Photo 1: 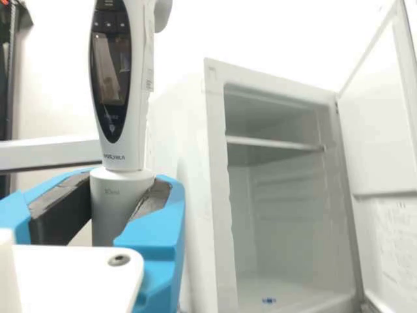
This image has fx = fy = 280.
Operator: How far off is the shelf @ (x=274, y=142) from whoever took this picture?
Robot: Approx. 52 cm
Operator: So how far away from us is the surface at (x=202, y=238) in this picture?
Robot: Approx. 41 cm
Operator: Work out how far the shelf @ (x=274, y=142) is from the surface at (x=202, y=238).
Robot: Approx. 22 cm
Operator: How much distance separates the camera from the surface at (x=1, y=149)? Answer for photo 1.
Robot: Approx. 46 cm
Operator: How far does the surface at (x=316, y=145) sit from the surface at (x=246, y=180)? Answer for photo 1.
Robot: Approx. 23 cm
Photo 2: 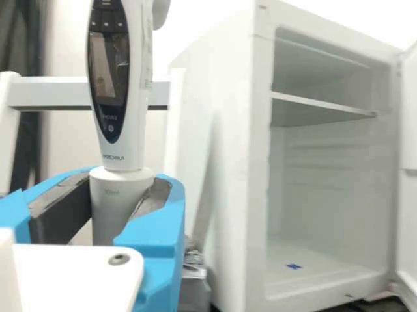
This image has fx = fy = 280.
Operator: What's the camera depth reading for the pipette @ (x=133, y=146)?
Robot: Approx. 12 cm
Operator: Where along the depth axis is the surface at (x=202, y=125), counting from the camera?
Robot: Approx. 49 cm
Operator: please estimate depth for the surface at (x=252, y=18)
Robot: Approx. 36 cm
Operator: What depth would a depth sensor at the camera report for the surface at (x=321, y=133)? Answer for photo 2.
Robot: Approx. 62 cm
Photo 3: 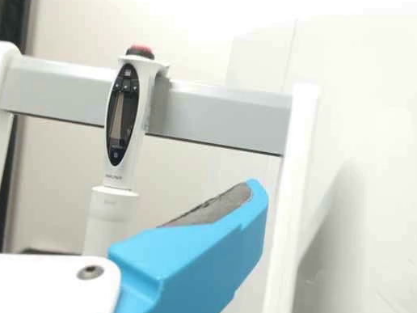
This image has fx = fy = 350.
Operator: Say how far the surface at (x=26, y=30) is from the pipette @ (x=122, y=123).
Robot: Approx. 107 cm
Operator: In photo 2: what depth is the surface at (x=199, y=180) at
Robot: Approx. 49 cm
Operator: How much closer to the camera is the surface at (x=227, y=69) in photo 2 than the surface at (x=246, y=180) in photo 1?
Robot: 35 cm
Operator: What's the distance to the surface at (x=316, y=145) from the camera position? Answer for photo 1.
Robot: Approx. 57 cm
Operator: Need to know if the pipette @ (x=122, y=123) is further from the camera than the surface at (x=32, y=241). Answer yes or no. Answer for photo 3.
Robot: No
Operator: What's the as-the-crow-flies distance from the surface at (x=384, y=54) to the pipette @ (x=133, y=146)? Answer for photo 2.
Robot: Approx. 51 cm
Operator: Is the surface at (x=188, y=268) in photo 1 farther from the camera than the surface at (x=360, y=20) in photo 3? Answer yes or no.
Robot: Yes
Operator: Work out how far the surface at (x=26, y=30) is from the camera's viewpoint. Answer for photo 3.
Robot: Approx. 112 cm
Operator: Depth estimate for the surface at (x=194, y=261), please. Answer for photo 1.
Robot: Approx. 43 cm
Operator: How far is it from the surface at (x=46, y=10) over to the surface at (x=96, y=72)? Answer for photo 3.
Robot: Approx. 100 cm
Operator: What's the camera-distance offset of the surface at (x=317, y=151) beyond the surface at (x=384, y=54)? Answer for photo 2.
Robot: Approx. 15 cm
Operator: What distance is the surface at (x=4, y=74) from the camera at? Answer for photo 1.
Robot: Approx. 126 cm
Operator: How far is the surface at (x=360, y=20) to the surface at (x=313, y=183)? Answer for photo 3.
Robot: Approx. 16 cm
